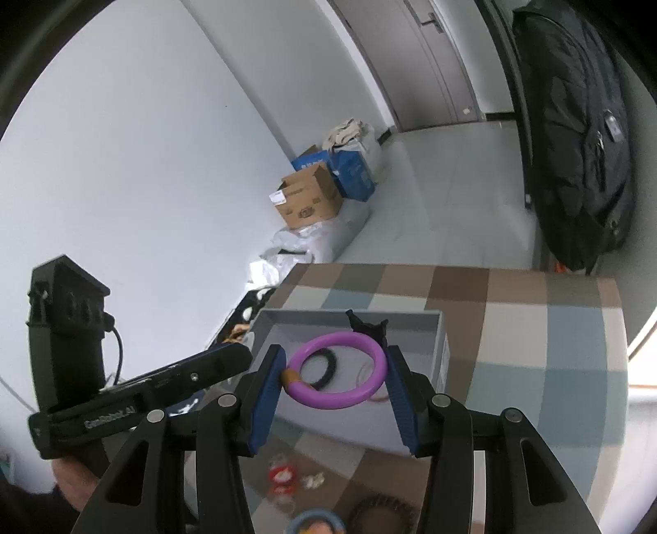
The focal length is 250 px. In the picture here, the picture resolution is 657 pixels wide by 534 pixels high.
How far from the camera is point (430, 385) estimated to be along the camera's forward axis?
0.286 feet

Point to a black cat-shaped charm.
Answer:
(368, 327)

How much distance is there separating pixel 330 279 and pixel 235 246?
885mm

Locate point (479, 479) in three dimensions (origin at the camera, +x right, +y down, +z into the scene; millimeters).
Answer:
(101, 136, 116)

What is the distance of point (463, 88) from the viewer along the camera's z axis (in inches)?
57.59

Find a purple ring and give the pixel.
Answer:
[341,372]

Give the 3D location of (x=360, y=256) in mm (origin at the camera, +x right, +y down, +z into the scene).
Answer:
(106, -125, 1074)

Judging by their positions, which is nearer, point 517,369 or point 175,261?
point 517,369

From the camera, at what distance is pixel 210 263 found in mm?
1007

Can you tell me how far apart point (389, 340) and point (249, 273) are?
1.06m

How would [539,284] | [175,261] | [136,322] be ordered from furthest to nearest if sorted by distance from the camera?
[175,261] > [136,322] > [539,284]

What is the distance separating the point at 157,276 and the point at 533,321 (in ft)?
3.60

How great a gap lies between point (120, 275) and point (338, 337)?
99.4cm

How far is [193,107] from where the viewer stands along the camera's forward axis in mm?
785

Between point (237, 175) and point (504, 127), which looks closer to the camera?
point (237, 175)

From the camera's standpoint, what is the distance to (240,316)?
1062mm

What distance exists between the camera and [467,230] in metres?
0.89

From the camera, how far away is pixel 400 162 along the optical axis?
5.276ft

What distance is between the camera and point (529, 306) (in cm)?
18.5
